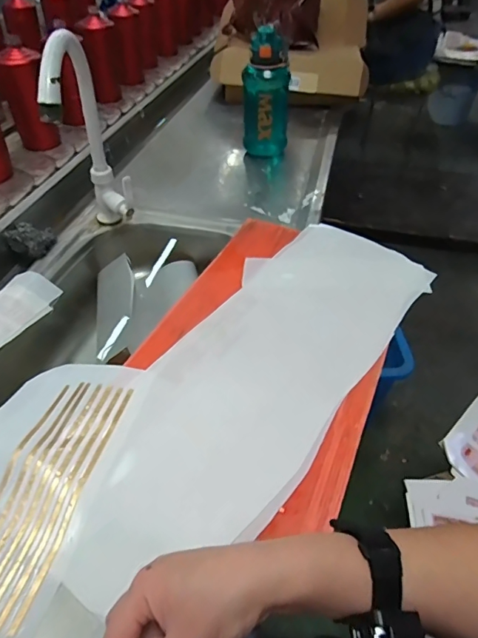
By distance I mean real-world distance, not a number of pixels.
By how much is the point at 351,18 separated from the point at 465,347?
1106 mm

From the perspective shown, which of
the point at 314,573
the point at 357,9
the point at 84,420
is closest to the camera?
the point at 314,573

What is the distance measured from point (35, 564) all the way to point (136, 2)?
1335 mm

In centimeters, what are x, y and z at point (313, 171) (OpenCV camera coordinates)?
(15.3, -30.3, 91.7)

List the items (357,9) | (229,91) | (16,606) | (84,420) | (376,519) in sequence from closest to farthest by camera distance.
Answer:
(16,606) → (84,420) → (376,519) → (229,91) → (357,9)

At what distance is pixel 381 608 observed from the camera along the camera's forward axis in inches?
11.05

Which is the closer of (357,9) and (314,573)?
(314,573)

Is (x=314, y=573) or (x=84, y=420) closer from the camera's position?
(x=314, y=573)

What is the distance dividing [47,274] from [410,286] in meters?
0.527

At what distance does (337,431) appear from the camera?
0.466 meters

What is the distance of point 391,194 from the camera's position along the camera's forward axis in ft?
6.624

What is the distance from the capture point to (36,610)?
35.3 centimetres

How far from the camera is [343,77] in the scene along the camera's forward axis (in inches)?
43.77

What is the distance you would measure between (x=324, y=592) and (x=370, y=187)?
1962mm

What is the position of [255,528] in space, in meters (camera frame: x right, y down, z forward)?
(0.015, 0.183, 0.391)

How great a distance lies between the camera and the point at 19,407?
0.494m

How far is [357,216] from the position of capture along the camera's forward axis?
1916 millimetres

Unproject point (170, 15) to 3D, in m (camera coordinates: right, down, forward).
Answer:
(-0.216, -0.957, 1.409)

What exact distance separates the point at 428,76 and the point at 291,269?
1.974 m

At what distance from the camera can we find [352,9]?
137.1cm

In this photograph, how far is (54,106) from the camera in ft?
1.612

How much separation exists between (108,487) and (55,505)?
49mm

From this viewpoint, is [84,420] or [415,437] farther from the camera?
[415,437]
